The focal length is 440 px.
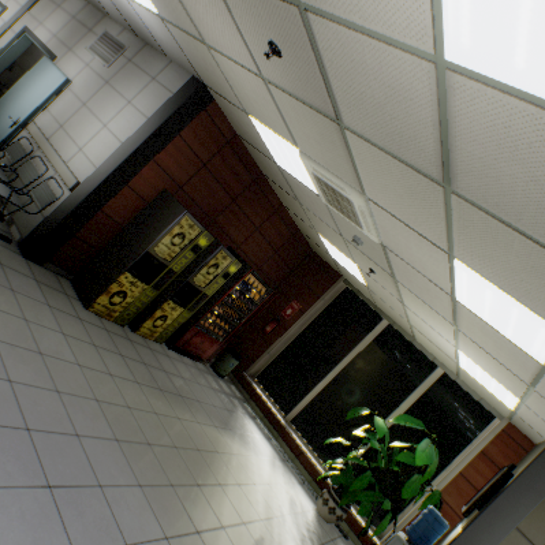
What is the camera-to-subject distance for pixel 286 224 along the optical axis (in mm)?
8784

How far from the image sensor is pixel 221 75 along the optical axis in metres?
4.84

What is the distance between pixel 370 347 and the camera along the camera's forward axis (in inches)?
347

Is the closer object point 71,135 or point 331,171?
point 331,171

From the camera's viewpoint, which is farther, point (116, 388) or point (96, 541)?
point (116, 388)

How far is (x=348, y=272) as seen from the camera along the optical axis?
8.40 m

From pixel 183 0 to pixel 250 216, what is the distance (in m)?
4.30

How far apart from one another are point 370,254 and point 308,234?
298 cm

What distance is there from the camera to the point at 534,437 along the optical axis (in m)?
6.68

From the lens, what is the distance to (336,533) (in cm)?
706

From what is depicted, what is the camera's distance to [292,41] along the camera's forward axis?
9.53ft

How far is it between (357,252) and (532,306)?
3334mm

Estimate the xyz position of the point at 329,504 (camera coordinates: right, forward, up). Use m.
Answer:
(0.91, 6.95, -3.69)

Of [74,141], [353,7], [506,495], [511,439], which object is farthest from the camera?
[511,439]

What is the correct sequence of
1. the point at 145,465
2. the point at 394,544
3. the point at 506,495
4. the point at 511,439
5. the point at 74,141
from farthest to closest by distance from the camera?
the point at 511,439 → the point at 74,141 → the point at 394,544 → the point at 506,495 → the point at 145,465

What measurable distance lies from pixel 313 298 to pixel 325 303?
30 cm

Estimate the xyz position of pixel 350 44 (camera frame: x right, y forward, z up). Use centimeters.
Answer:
(43, 240, 125)

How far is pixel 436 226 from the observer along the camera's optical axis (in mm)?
3397

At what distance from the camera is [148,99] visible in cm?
614

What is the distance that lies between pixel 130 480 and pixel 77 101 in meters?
5.70

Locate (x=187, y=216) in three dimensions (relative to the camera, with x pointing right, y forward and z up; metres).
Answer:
(-1.17, 6.04, 0.77)

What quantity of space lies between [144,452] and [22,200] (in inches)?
164

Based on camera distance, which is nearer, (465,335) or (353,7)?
(353,7)
